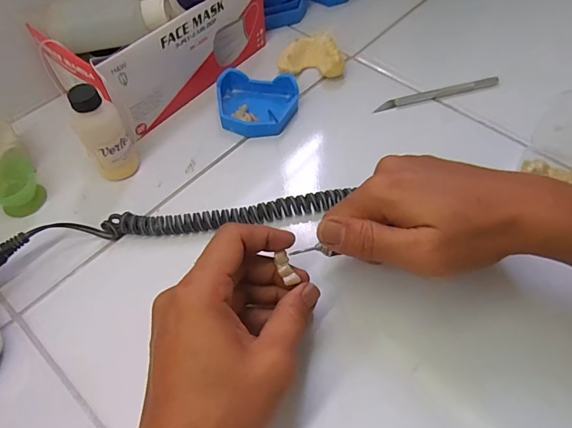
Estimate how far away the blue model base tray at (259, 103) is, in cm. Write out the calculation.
Endpoints: (217, 101), (298, 101)
Physical size ≈ 7.9 cm
Size in the image = 298 − 217 = 81 px
Focal length ≈ 410 px
Distance from the camera = focal length × physical size ÷ size in the image = 410 × 7.9 ÷ 81 = 40.0 cm
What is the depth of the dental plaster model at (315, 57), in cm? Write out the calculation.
Endpoints: (278, 59), (344, 65)
Physical size ≈ 7.2 cm
Size in the image = √((344 − 278)² + (65 − 59)²) = 66 px
Distance from the camera = focal length × physical size ÷ size in the image = 410 × 7.2 ÷ 66 = 44.7 cm
